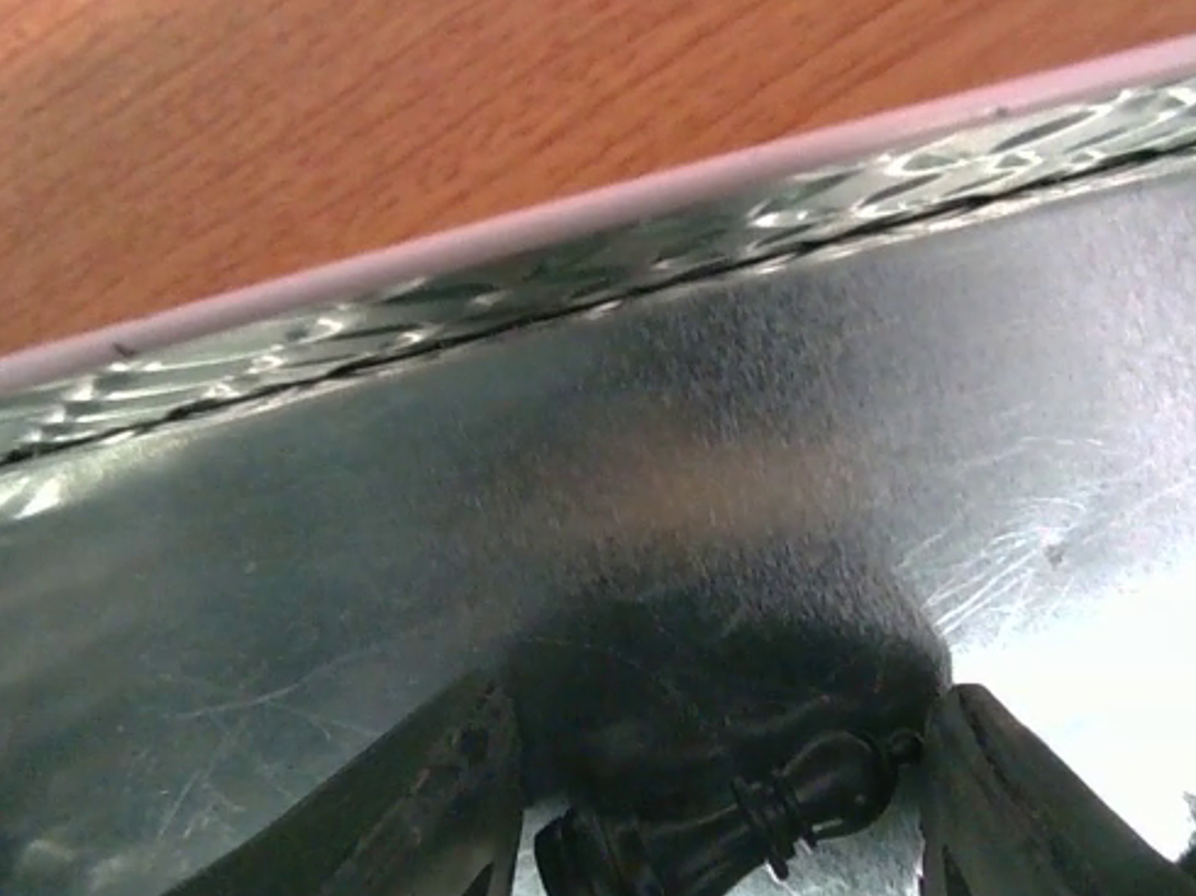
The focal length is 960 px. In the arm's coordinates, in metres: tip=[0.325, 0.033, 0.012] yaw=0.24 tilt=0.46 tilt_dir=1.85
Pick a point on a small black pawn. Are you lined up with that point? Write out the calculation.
Small black pawn: pixel (633, 887)
Where the gripper would land: (731, 711)
Gap right in the picture ≈ -0.010 m
Gap up in the picture ≈ -0.016 m
Picture right, in the arm's axes = (cos(yaw), sin(yaw)) = (cos(0.24), sin(0.24)) = (0.971, 0.238)
Picture up, in the arm's axes = (-sin(yaw), cos(yaw)) = (-0.238, 0.971)
Move = gap right × picture right + gap up × picture up = -0.010 × (0.971, 0.238) + (-0.016) × (-0.238, 0.971) = (-0.006, -0.018) m
Target = tip + move = (0.325, 0.033) + (-0.006, -0.018) = (0.319, 0.015) m
Distance to move = √((-0.006)² + (-0.018)²) = 0.019 m
Lined up (within 0.02 m)? 0.019 < 0.02, so yes
